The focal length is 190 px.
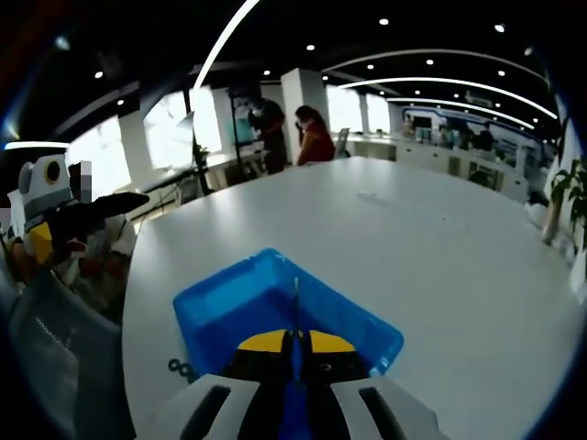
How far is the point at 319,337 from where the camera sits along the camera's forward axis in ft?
0.307

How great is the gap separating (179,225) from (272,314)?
0.402 m

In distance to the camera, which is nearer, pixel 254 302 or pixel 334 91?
pixel 254 302

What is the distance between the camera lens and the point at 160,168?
3.080 metres

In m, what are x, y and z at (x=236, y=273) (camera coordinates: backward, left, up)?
(-0.193, 0.062, -0.039)

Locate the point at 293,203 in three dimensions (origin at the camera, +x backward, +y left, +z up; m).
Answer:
(-0.472, 0.004, 0.078)

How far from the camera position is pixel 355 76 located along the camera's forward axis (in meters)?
3.275

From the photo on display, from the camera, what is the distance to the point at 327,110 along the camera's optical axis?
339.0 cm

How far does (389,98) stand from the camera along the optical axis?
4.508 m

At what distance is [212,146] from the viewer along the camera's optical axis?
349.5 centimetres

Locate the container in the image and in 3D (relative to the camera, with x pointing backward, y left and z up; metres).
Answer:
[267,307], at (-0.203, 0.031, -0.079)

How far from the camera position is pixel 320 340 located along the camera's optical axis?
3.54 inches

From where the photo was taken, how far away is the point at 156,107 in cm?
248.4

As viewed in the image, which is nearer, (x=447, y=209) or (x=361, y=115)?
(x=447, y=209)

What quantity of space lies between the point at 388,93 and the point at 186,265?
6.676 meters

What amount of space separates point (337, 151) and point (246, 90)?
3.501 feet

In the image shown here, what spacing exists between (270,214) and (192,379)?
14.09 inches

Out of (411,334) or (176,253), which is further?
(176,253)
